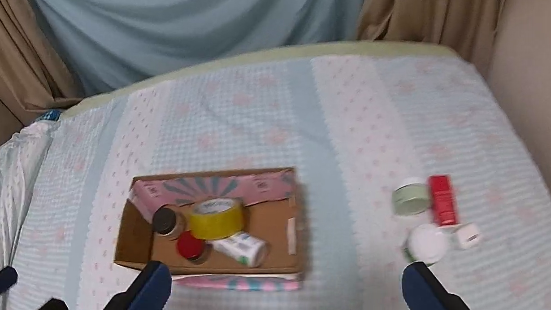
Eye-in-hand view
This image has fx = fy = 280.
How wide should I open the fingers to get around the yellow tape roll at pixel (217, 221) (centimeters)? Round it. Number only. 10
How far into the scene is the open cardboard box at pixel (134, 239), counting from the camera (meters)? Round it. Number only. 0.44
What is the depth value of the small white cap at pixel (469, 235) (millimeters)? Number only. 423
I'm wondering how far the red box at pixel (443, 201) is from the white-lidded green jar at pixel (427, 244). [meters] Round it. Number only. 0.09
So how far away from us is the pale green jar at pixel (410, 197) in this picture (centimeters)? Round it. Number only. 43
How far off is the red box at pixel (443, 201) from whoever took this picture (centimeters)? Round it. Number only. 43
